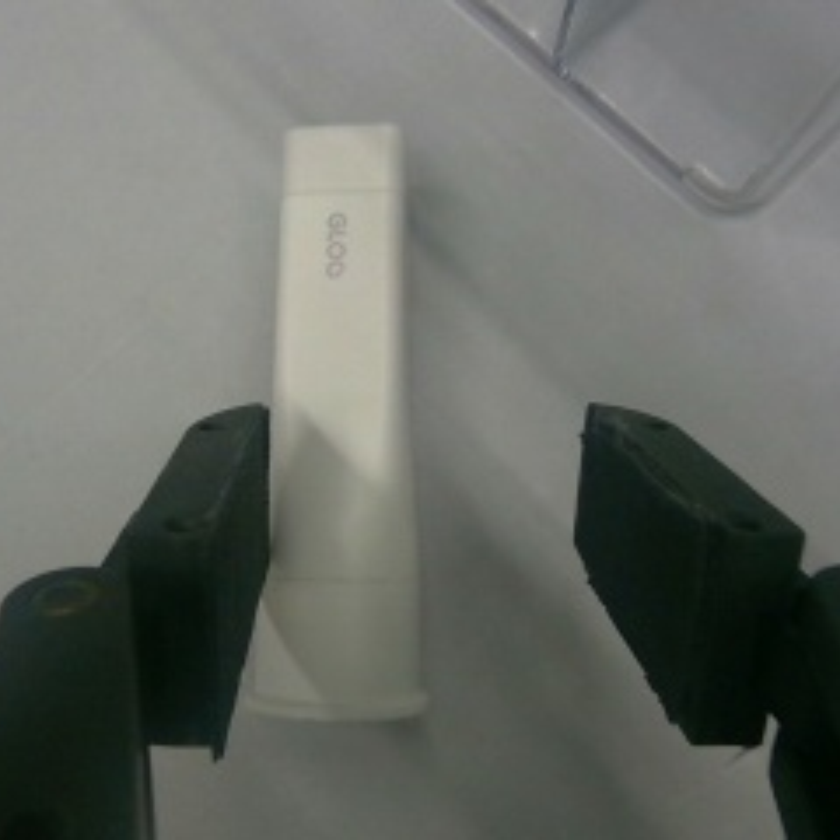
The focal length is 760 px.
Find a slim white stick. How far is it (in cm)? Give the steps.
Position in the image: (344, 351)
Edges: (337, 127), (337, 719)
Size in the image = 719 − 127 = 592 px
Physical size ≈ 9.4 cm
Distance from the camera = focal length × physical size ÷ size in the image = 760 × 9.4 ÷ 592 = 12.1 cm
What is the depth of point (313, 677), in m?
0.11
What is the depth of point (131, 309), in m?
0.14
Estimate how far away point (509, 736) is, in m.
0.12
